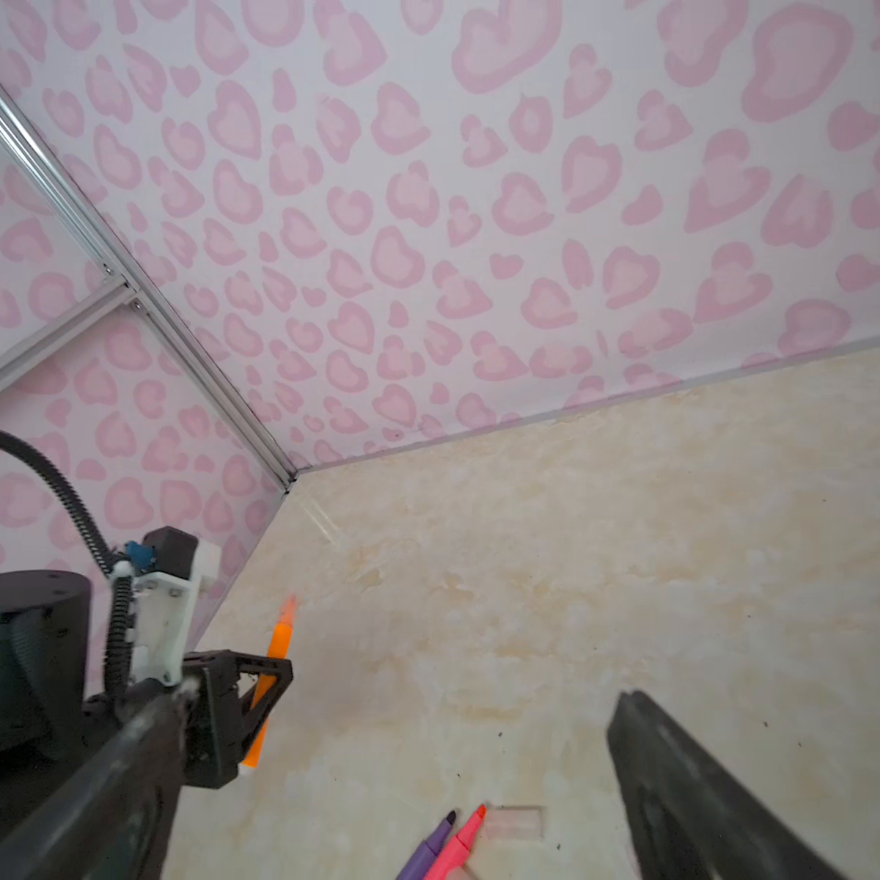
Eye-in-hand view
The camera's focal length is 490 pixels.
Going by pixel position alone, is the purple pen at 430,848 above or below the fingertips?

below

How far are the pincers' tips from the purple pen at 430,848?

around 32.7 centimetres

